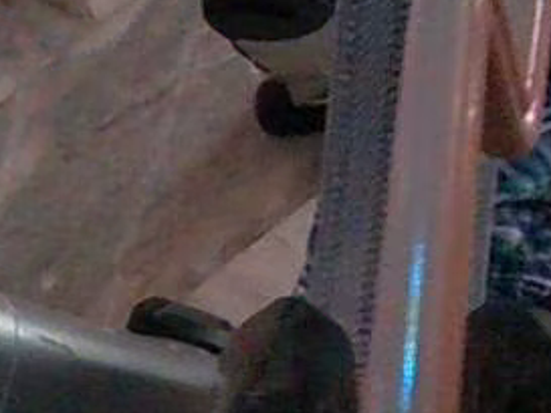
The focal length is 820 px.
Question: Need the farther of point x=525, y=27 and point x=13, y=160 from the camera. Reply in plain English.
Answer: Point x=13, y=160 is more distant.

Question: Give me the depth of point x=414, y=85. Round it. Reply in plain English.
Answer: Estimated at 11 cm.

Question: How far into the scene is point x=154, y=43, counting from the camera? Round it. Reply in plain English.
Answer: That's 89 cm.

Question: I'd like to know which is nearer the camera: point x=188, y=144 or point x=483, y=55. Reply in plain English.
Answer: The closer one is point x=483, y=55.

